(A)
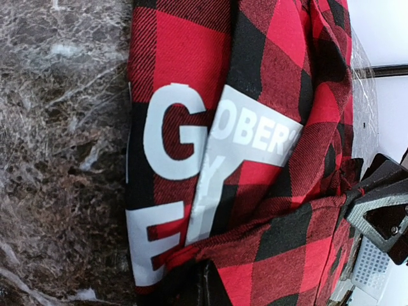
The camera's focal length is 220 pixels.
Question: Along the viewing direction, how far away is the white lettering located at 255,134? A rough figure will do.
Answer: 0.10 m

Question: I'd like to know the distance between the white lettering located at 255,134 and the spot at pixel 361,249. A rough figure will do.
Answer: 0.55 m

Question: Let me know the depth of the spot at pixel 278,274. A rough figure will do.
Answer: 0.11 m

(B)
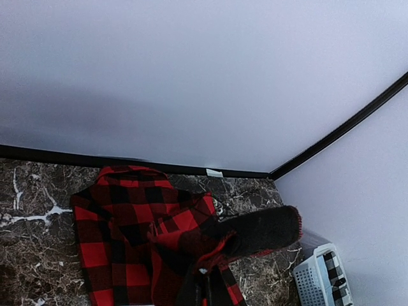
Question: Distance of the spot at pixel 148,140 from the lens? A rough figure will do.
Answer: 0.43 m

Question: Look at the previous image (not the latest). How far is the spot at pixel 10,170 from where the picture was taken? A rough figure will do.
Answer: 0.05 m

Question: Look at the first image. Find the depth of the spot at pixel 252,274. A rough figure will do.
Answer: 0.10 m

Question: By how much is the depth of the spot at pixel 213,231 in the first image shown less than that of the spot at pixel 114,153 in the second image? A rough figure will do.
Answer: 0.33 m

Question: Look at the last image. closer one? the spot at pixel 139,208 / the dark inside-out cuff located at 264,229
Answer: The dark inside-out cuff located at 264,229

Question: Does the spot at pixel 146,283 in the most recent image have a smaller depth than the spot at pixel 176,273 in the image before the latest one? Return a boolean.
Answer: False

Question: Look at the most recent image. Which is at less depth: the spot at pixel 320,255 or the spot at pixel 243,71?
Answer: The spot at pixel 243,71

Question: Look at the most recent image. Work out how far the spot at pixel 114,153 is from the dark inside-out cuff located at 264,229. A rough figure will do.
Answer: 0.39 m

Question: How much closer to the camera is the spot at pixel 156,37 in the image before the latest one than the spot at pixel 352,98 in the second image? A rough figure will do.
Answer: 0.48 m

